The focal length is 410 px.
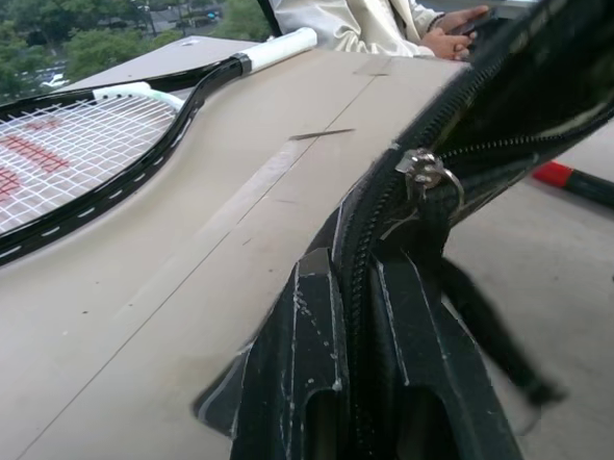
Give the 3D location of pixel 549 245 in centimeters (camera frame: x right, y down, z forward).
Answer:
(15.1, 0.9, 25.1)

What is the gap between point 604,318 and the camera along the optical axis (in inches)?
8.00

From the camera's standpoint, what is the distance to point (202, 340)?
21.3 cm

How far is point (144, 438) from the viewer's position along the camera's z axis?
0.576 feet

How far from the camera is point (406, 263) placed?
7.5 centimetres

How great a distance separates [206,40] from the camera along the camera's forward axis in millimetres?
680

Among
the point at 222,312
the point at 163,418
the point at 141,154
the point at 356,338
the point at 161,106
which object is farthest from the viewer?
the point at 161,106

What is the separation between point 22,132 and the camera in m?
0.38

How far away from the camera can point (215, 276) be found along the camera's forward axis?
0.25m

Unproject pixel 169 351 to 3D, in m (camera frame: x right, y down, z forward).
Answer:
(-0.071, 0.063, 0.209)

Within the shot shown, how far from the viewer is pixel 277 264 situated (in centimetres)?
25.2

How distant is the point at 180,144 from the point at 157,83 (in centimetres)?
11.6

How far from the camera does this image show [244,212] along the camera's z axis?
29.6 centimetres

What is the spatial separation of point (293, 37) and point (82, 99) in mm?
290

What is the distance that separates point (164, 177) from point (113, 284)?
118mm

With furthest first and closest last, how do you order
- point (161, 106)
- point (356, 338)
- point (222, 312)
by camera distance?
point (161, 106) > point (222, 312) > point (356, 338)

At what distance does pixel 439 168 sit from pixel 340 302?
0.119 ft

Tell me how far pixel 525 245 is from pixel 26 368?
0.29 metres

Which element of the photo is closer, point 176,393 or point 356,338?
point 356,338

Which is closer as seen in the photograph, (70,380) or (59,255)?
(70,380)

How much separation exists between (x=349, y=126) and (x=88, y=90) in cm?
27.9

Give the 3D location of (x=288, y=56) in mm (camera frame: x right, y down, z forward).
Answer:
(-24, -238, 566)
